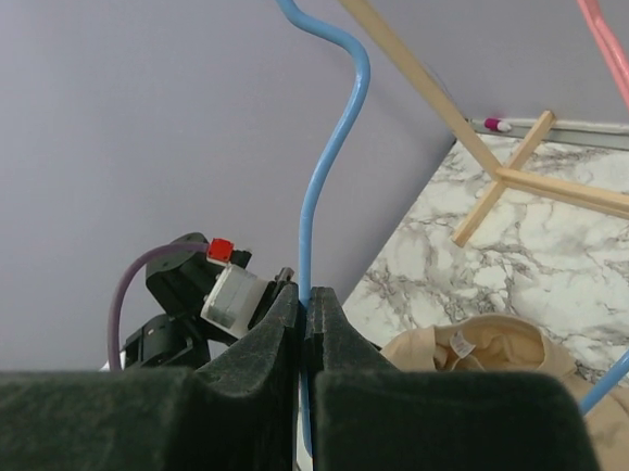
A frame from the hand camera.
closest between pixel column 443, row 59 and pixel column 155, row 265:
pixel column 155, row 265
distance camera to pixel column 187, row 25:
0.67 meters
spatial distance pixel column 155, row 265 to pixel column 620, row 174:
0.61 meters
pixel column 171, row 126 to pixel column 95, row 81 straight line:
0.12 meters
